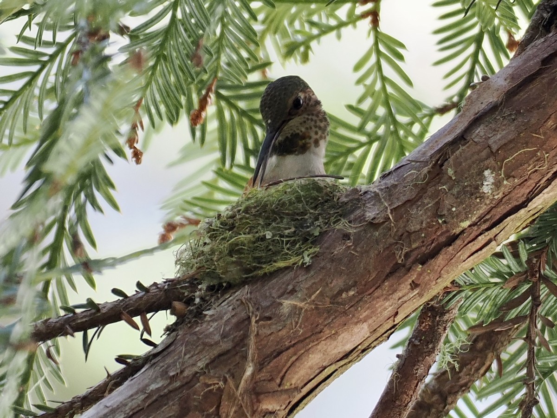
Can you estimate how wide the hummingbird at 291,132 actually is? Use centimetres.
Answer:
2.0
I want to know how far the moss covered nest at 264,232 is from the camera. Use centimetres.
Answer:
19.4
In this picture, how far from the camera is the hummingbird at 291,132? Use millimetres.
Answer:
264
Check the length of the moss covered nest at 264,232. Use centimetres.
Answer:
4.6
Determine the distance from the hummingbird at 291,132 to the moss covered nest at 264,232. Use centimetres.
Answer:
7.7
